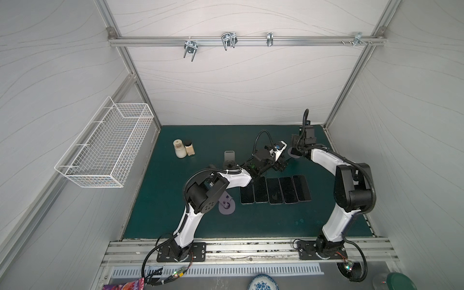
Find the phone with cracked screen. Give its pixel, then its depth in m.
(287, 184), 0.946 m
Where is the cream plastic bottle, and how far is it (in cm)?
(181, 152), 105.1 cm
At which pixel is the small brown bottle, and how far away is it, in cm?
(188, 145), 101.3 cm
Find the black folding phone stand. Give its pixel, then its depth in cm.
(259, 157), 72.1 cm
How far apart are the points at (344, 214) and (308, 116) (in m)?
0.445
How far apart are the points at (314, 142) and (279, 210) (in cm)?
37.0
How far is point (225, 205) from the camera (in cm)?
82.1
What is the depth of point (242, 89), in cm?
103.5
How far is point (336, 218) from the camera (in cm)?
59.7
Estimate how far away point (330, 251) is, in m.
0.688
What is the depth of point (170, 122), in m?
1.263
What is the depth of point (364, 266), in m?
0.710
